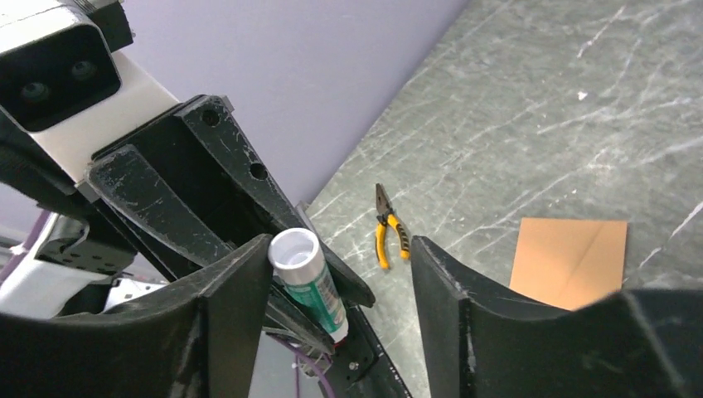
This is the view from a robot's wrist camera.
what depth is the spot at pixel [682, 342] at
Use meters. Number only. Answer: 0.031
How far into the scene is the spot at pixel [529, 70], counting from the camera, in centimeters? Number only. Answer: 53.4
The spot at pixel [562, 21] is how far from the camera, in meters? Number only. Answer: 0.528
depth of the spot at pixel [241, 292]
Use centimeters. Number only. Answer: 10.9
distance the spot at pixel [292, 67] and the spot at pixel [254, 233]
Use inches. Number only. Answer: 20.0
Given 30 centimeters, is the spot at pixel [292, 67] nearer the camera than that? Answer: No.
